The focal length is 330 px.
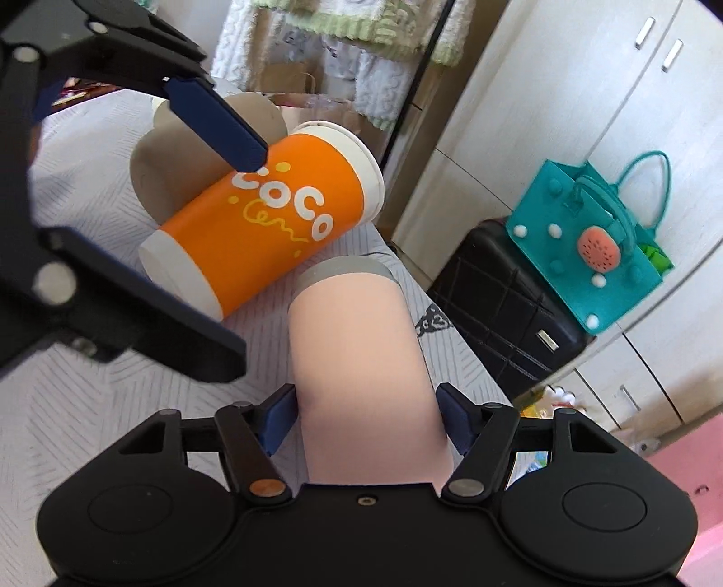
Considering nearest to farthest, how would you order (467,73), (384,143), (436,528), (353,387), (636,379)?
(436,528) < (353,387) < (636,379) < (467,73) < (384,143)

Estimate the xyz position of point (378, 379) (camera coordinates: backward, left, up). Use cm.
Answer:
(-11.5, -0.5, -2.1)

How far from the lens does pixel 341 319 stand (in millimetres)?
129

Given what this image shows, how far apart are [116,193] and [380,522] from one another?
0.990 feet

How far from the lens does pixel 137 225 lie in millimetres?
204

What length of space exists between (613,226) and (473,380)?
44.0 centimetres

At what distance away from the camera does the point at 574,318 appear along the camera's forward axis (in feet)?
1.857

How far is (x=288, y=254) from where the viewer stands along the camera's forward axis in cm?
17.3

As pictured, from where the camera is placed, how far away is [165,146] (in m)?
0.163

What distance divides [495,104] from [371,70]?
382mm

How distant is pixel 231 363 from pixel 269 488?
1.04 inches

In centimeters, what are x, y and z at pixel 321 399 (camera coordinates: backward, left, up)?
(-11.5, 1.5, -2.9)

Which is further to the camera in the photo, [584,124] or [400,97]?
[400,97]

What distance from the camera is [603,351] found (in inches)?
27.58

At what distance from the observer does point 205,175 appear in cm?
17.4

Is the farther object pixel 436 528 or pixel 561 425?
pixel 561 425

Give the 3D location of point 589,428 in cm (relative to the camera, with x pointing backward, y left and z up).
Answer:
(-7.2, -6.0, -2.9)

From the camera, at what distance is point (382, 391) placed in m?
0.113

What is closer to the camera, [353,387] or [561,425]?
[561,425]

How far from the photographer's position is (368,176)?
19.4cm

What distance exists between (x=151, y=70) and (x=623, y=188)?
0.771 m

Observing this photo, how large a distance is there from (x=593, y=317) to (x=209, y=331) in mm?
653

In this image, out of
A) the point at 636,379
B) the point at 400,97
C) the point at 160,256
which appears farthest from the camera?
the point at 400,97
